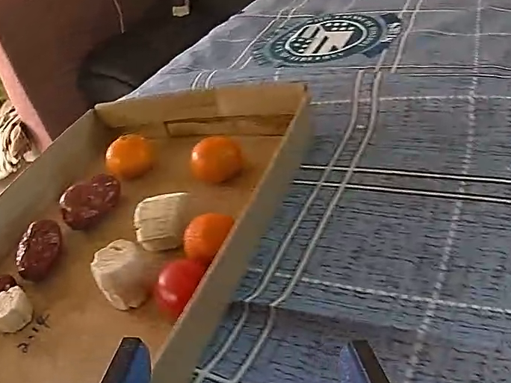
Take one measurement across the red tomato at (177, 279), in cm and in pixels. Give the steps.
Physical size ≈ 2.7 cm
Endpoints: (162, 308), (189, 259)
Size in pixels = √((189 - 162)² + (308 - 259)²) = 56 px
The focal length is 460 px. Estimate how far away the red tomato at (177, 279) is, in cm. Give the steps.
Distance from the camera = focal length × physical size / size in pixels = 460 × 2.7 / 56 = 22.2 cm
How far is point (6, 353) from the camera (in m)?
0.236
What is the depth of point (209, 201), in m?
0.286
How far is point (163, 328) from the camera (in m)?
0.220
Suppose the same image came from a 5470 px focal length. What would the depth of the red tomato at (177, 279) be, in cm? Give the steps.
Distance from the camera = focal length × physical size / size in pixels = 5470 × 2.7 / 56 = 263.7 cm
